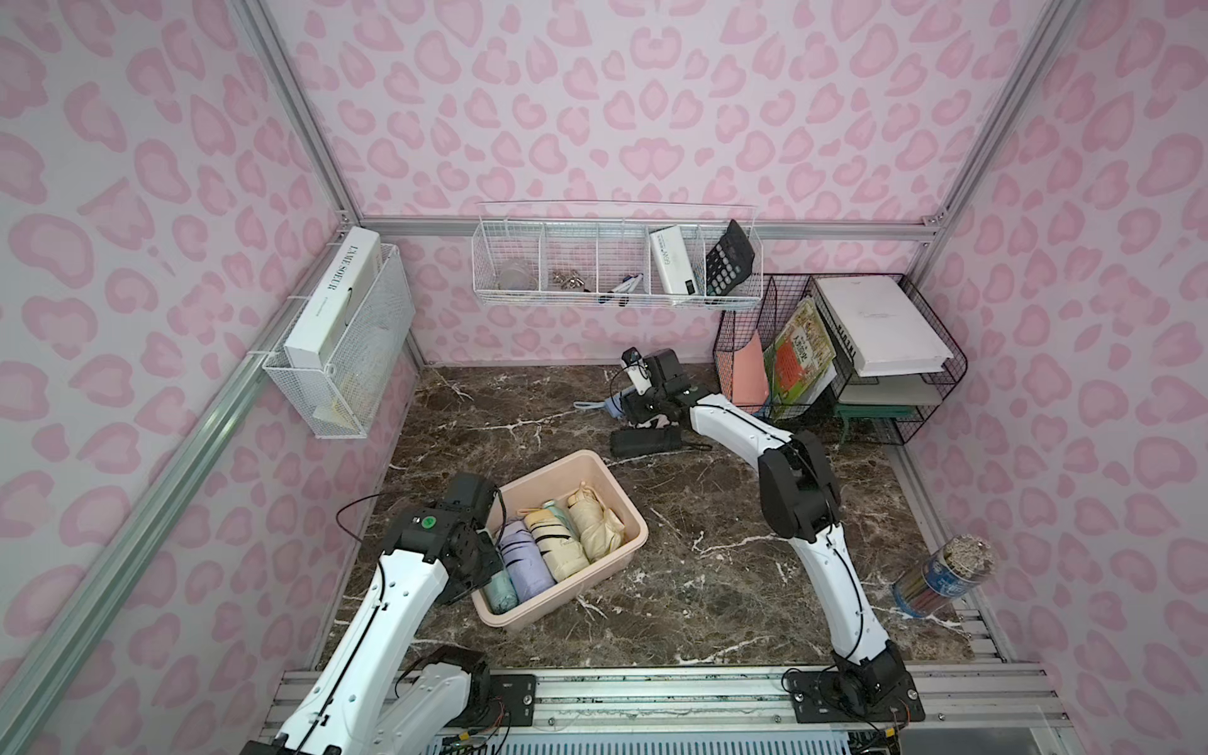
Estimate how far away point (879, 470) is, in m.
1.026
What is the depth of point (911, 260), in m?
1.046
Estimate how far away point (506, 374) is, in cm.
121.6
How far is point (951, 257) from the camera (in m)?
0.979
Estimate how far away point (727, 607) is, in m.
0.845
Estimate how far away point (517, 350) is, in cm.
125.1
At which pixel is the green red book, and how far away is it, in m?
(801, 355), 1.041 m
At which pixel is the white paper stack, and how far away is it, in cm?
(882, 326), 95.9 cm
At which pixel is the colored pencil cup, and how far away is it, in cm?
(927, 585), 75.9 cm
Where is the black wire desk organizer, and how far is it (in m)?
(889, 409), 0.992 m
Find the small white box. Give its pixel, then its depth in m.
(677, 274), 0.941 m
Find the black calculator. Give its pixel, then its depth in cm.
(730, 260), 93.1 cm
